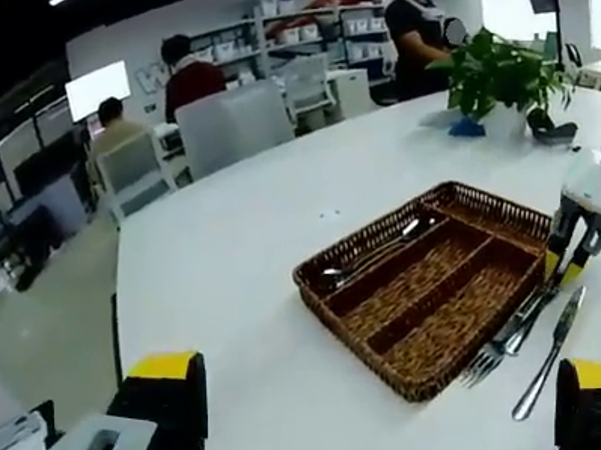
Q: What's the depth to the point at 199,313?
(A) 104 cm (B) 49 cm (C) 223 cm
A: (B)
Q: What's the range from the camera to the point at 202,237?
(A) 71 cm (B) 18 cm (C) 36 cm
A: (A)
Q: Check whether the distance from the camera to the point at 538,307 is below 19 cm.
(A) Yes (B) No
A: (B)
Q: Which sits in front relative to the camera, the point at 499,334 or the point at 198,66?
(A) the point at 499,334 (B) the point at 198,66
A: (A)
